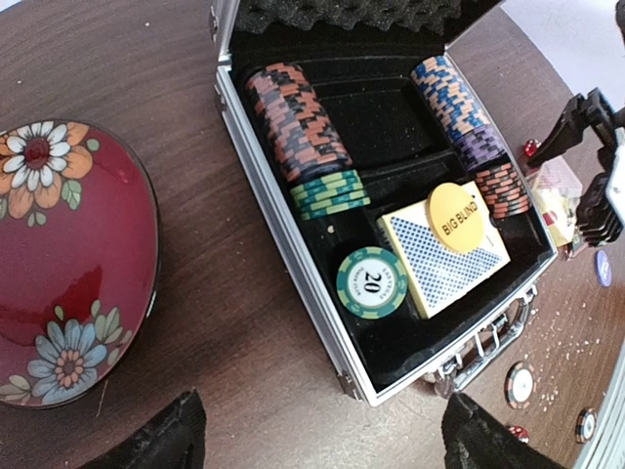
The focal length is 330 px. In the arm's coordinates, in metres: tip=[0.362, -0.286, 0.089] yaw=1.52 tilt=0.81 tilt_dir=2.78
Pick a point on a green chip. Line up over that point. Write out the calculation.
Green chip: at (372, 280)
Where the gripper would land: (279, 390)
Error right in the image: about 0.047 m
Error up in the image: about 0.059 m
Image right, in the arm's axes = (cos(yaw), sin(yaw)) = (cos(1.52), sin(1.52)) = (0.051, 0.999)
Image up, in the arm's axes = (-sin(yaw), cos(yaw)) = (-0.999, 0.051)
Move = error right * image right + error up * image up = 0.047 * (0.051, 0.999) + 0.059 * (-0.999, 0.051) = (-0.057, 0.050) m
Target = tip + move = (0.362, -0.286) + (-0.057, 0.050) = (0.305, -0.236) m
Distance to move = sqrt((-0.057)^2 + 0.050^2) = 0.076 m
Lined up before the move (within 0.02 m)? 0.076 >= 0.02, so no
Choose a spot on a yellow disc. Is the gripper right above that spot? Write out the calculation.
Yellow disc: at (454, 217)
Where the gripper would land: (279, 390)
Error right in the image: about 0.101 m
Error up in the image: about 0.101 m
Image right, in the arm's axes = (cos(yaw), sin(yaw)) = (cos(1.52), sin(1.52)) = (0.051, 0.999)
Image up, in the arm's axes = (-sin(yaw), cos(yaw)) = (-0.999, 0.051)
Move = error right * image right + error up * image up = 0.101 * (0.051, 0.999) + 0.101 * (-0.999, 0.051) = (-0.096, 0.106) m
Target = tip + move = (0.362, -0.286) + (-0.096, 0.106) = (0.266, -0.180) m
Distance to move = sqrt((-0.096)^2 + 0.106^2) = 0.143 m
Lined up (within 0.02 m)? 0.143 >= 0.02, so no
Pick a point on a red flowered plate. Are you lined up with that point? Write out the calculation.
Red flowered plate: at (79, 214)
Where the gripper would land: (279, 390)
Error right in the image: about -0.118 m
Error up in the image: about 0.081 m
Image right, in the arm's axes = (cos(yaw), sin(yaw)) = (cos(1.52), sin(1.52)) = (0.051, 0.999)
Image up, in the arm's axes = (-sin(yaw), cos(yaw)) = (-0.999, 0.051)
Move = error right * image right + error up * image up = -0.118 * (0.051, 0.999) + 0.081 * (-0.999, 0.051) = (-0.087, -0.114) m
Target = tip + move = (0.362, -0.286) + (-0.087, -0.114) = (0.275, -0.400) m
Distance to move = sqrt((-0.087)^2 + (-0.114)^2) = 0.143 m
Lined up (within 0.02 m)? 0.143 >= 0.02, so no
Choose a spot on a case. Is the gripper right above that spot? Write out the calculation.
Case: at (356, 49)
Where the gripper would land: (279, 390)
Error right in the image: about 0.033 m
Error up in the image: about 0.213 m
Image right, in the arm's axes = (cos(yaw), sin(yaw)) = (cos(1.52), sin(1.52)) = (0.051, 0.999)
Image up, in the arm's axes = (-sin(yaw), cos(yaw)) = (-0.999, 0.051)
Move = error right * image right + error up * image up = 0.033 * (0.051, 0.999) + 0.213 * (-0.999, 0.051) = (-0.211, 0.044) m
Target = tip + move = (0.362, -0.286) + (-0.211, 0.044) = (0.151, -0.242) m
Distance to move = sqrt((-0.211)^2 + 0.044^2) = 0.216 m
Lined up (within 0.02 m)? 0.216 >= 0.02, so no
